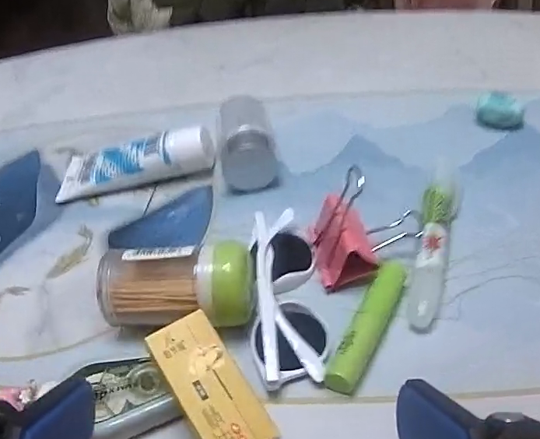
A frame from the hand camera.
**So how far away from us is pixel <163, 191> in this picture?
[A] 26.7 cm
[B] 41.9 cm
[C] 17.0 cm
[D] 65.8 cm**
B

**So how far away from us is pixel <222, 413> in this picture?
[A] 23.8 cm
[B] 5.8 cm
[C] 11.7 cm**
A

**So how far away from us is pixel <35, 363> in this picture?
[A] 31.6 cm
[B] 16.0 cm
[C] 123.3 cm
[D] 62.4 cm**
A

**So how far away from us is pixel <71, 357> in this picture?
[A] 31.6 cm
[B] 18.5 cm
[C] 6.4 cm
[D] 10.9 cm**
A

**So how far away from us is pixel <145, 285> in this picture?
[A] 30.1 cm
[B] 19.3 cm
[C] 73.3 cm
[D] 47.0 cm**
A

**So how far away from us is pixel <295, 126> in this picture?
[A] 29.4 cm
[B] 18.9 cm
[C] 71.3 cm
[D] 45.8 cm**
D

